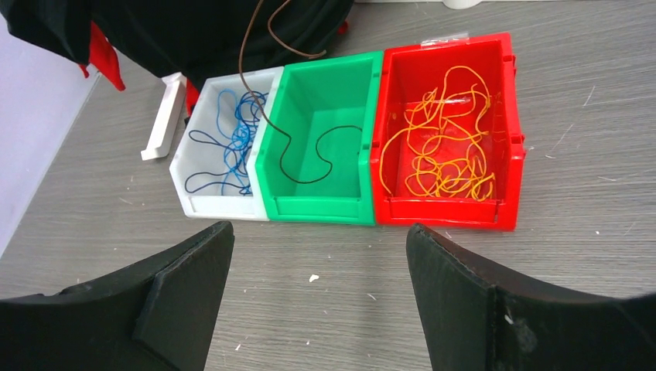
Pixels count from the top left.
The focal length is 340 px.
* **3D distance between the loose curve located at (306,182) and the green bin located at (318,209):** 0.070 metres.
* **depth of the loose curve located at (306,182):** 0.405 metres.
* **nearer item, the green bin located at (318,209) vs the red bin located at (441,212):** The red bin.
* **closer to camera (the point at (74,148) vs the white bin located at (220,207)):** The white bin located at (220,207).
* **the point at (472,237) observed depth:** 0.315 metres.
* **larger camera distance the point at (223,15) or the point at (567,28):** The point at (223,15).
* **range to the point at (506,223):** 0.277 metres.
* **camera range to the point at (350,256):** 0.349 metres.
